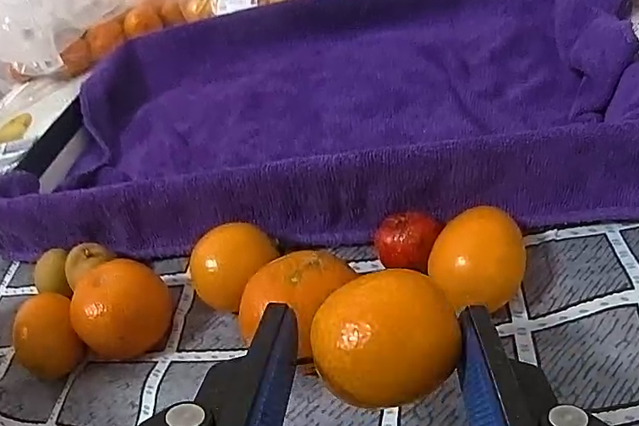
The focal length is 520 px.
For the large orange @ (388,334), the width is 3.2 centimetres.
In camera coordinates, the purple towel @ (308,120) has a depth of 27.7 centimetres.
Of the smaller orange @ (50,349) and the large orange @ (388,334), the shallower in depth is the large orange.
